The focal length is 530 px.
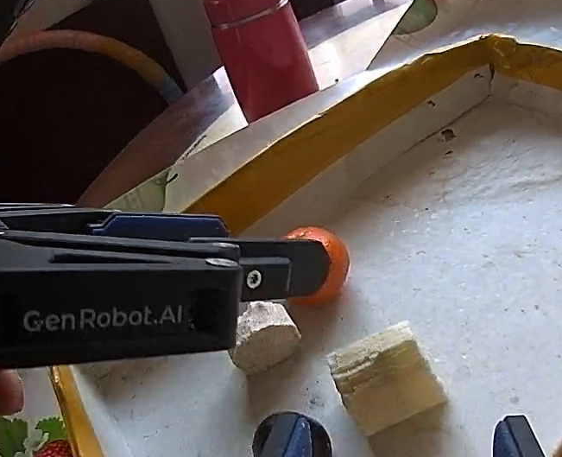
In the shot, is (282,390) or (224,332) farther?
(282,390)

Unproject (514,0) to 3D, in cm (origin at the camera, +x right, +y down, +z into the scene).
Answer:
(17.3, -18.6, 36.2)

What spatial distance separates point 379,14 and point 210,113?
0.803ft

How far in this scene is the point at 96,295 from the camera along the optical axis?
9.3 centimetres

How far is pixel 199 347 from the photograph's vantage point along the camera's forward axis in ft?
0.344

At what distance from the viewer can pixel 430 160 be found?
284mm

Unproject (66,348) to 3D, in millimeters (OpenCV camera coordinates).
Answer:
(-40, 20, 90)

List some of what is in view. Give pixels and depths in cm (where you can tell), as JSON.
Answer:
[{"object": "mandarin", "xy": [336, 269]}, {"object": "red thermos", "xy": [260, 39], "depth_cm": 39.7}, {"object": "dark grape", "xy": [320, 447]}]

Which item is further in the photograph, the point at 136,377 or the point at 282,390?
the point at 136,377

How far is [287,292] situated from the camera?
157mm

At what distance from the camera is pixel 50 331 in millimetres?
89

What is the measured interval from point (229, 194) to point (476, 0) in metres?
0.269

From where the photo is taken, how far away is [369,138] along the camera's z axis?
0.284 meters

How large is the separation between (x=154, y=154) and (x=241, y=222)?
0.285 meters

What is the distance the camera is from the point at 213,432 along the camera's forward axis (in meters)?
0.205

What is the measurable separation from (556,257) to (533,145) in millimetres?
83

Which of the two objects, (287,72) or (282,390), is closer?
(282,390)

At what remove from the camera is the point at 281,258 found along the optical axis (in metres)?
0.153
